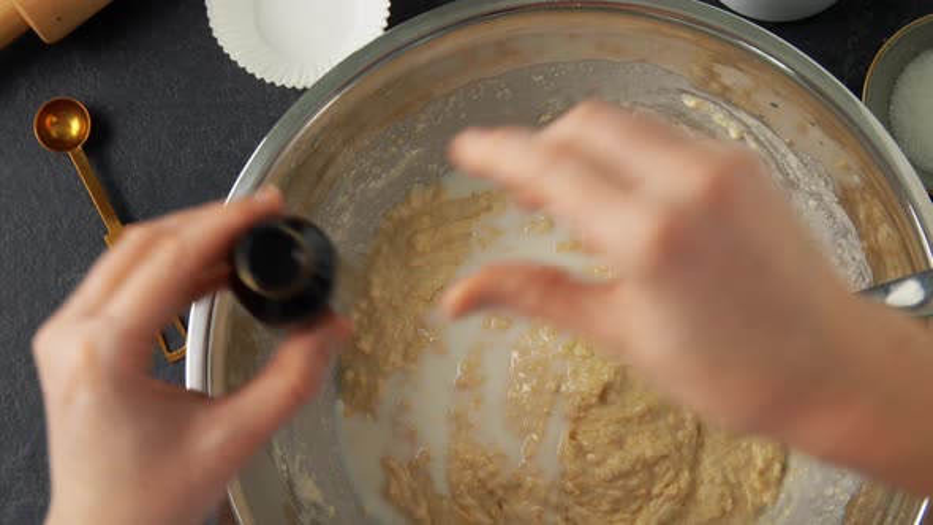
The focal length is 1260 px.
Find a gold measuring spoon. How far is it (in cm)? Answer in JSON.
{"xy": [68, 139], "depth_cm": 47.1}
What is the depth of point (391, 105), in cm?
43.5
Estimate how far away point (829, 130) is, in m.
0.417
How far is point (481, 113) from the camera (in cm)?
45.6
